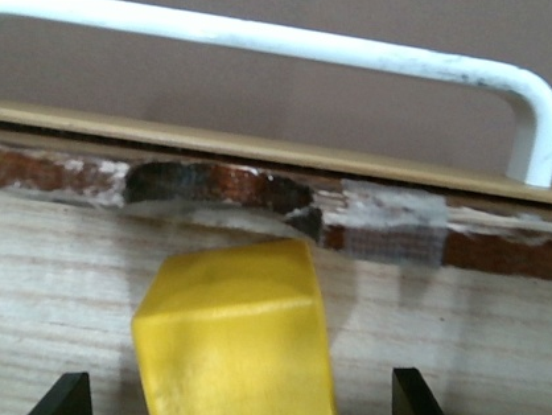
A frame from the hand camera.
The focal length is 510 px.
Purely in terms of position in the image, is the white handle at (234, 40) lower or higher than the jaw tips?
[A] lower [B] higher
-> [B] higher
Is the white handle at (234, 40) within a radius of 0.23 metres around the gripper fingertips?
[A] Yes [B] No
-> [A] Yes
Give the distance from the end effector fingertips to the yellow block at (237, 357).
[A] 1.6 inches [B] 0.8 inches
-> [A] 1.6 inches
